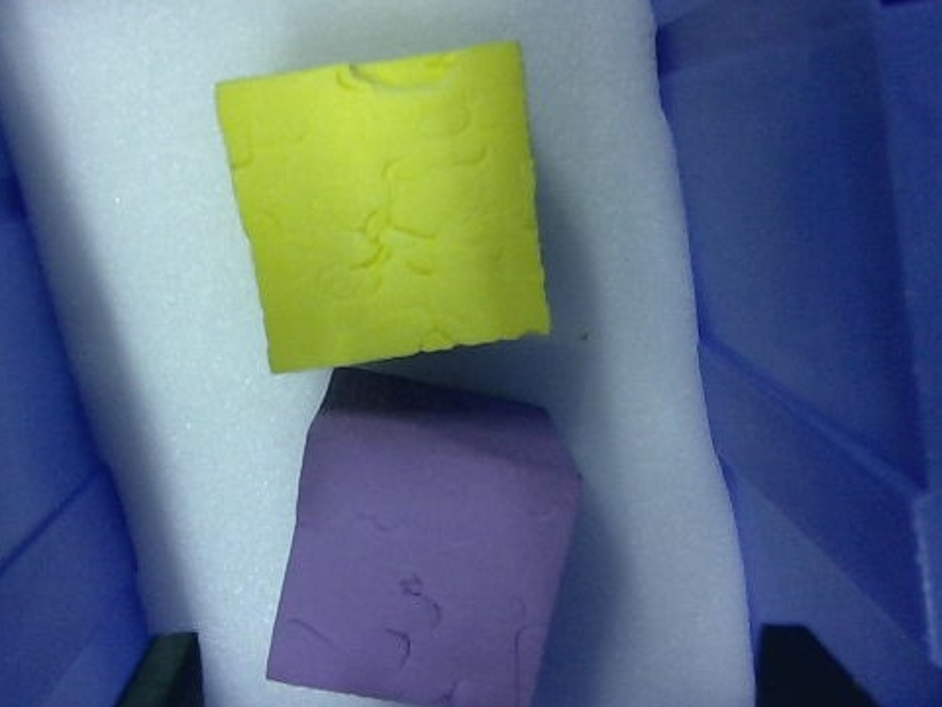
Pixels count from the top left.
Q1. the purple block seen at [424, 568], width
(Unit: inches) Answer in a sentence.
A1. The real width of the purple block seen at [424, 568] is roughly 2.3 inches.

